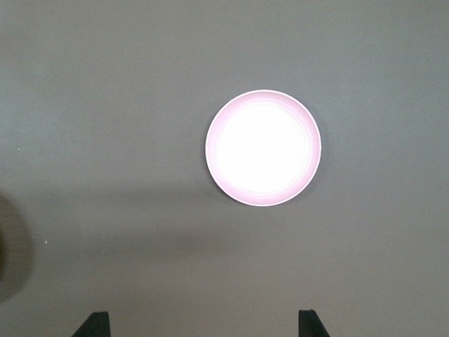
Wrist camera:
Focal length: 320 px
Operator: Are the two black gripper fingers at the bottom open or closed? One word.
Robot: Open
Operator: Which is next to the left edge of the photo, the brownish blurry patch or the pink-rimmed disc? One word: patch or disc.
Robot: Patch
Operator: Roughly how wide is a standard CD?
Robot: A standard CD is about 12 cm across.
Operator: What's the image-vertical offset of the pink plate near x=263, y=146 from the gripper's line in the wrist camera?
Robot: Up by 10.6 centimetres
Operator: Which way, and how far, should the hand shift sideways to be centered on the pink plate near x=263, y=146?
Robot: Right by 8.2 centimetres
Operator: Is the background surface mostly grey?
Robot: Yes, mostly grey
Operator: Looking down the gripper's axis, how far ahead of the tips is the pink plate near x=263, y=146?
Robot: 41.7 centimetres
